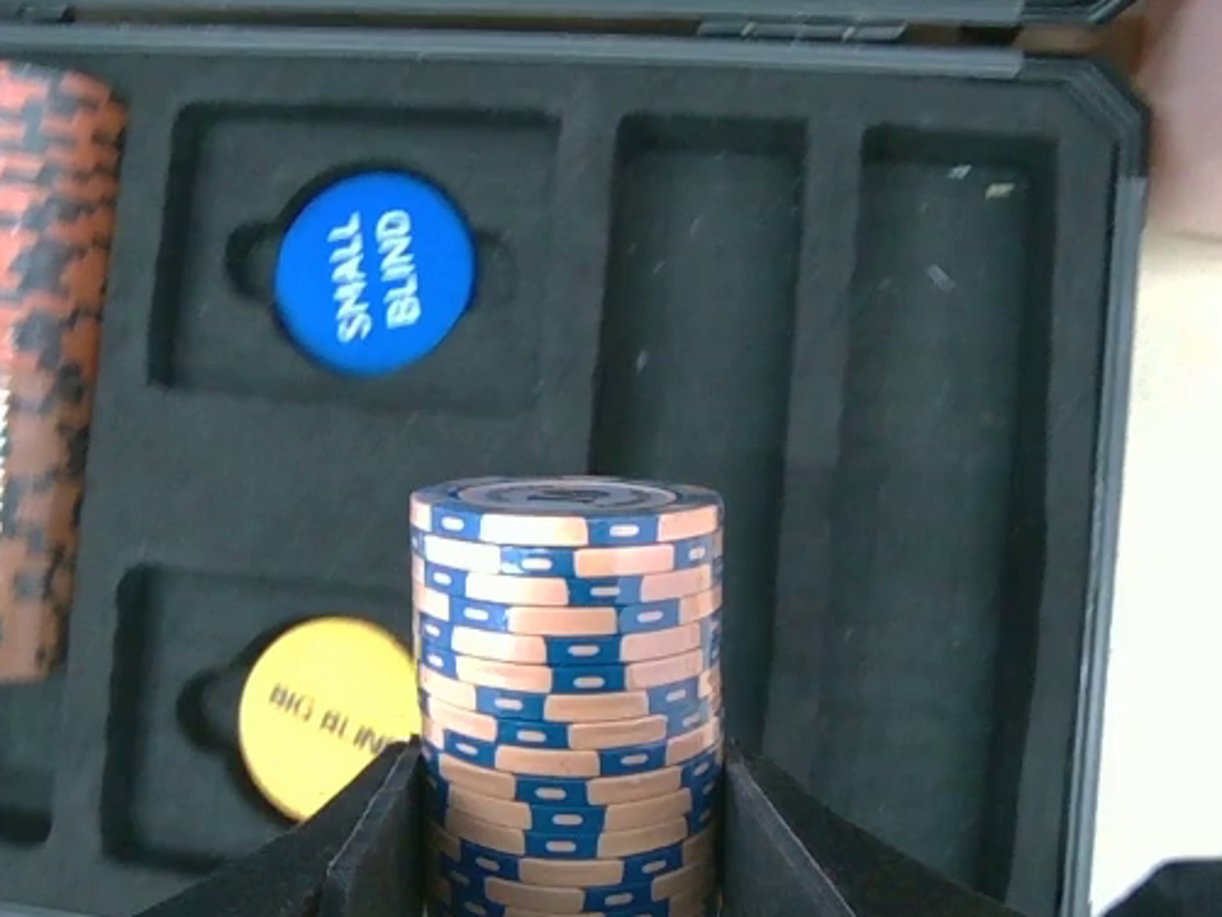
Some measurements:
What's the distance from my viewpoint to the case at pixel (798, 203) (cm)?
I'd estimate 23.0 centimetres.
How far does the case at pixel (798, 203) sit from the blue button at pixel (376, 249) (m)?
About 0.098 metres.
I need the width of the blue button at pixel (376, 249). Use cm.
About 4.9 centimetres, judging by the image.
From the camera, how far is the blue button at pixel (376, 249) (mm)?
Estimated at 251 millimetres.
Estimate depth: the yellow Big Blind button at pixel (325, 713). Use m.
It's roughly 0.248 metres from the lens.
